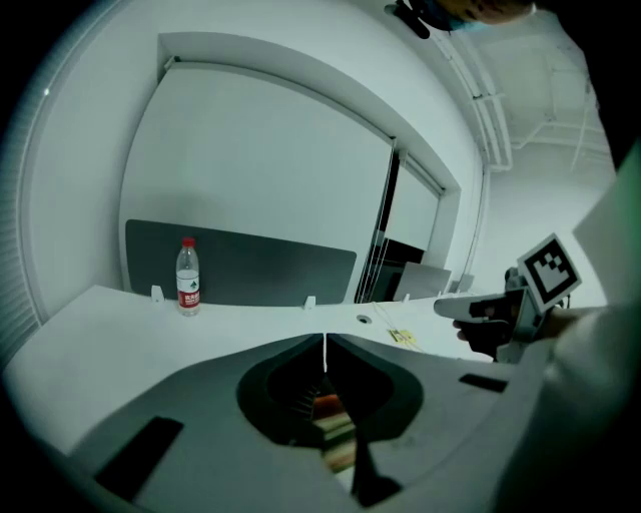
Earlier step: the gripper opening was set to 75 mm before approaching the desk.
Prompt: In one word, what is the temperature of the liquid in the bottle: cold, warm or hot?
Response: Unknown

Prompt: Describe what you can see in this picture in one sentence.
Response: A fisheye view shows a white desk with a red-capped plastic bottle standing in front of a grey panel, while a hand on the right holds a device with a black-and-white square marker.

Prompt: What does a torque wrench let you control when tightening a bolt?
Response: The tightening torque applied

Prompt: Does the camera see the spot at column 452, row 316 from a shorter distance than the spot at column 200, row 202? Return JSON.
Response: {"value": true}

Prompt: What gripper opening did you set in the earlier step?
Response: I set the gripper opening to 75 mm.

